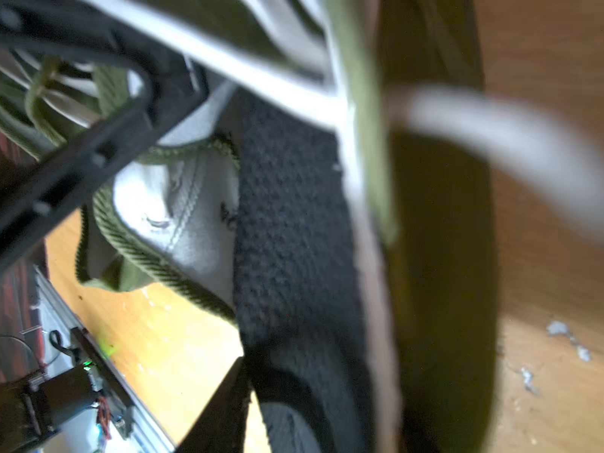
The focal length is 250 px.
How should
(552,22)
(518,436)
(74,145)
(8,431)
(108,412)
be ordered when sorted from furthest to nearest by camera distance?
(108,412)
(8,431)
(518,436)
(552,22)
(74,145)

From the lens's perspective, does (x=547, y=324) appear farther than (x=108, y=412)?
No

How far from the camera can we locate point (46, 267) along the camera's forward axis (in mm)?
506

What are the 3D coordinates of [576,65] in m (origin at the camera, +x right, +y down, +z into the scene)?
(0.093, -0.051, 0.088)

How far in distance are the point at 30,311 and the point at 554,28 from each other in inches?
35.17

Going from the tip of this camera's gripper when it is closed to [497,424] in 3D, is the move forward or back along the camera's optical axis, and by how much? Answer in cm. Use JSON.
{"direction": "forward", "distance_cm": 2.1}

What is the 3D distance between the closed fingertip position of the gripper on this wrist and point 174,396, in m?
0.27

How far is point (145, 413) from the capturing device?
0.33 metres

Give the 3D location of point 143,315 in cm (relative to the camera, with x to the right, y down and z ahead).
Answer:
(-18.9, 9.8, 29.6)

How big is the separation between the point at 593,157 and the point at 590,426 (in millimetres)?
95

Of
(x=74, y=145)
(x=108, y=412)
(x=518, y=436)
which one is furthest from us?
(x=108, y=412)

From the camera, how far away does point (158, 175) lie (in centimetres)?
8.6

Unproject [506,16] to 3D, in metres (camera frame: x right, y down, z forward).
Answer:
(0.075, -0.072, 0.095)

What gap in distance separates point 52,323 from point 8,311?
0.12m

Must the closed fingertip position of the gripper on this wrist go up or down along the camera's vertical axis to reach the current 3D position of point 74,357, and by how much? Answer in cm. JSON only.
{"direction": "down", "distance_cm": 14.9}

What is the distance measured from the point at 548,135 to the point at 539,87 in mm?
16

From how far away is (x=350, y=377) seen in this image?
7.0 centimetres

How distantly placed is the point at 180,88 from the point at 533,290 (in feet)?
0.46

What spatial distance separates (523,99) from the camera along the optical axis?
3.79 inches

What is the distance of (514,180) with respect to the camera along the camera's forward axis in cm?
10.1

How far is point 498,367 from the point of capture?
112 millimetres

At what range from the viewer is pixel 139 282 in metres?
0.18

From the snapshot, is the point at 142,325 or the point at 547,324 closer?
the point at 547,324

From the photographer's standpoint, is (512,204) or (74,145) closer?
(74,145)

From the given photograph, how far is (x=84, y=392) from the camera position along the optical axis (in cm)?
36.6

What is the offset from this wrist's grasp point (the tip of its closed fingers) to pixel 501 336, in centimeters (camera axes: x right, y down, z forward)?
(8.7, -0.6, 1.5)

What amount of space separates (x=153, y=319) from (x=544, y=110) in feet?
1.14
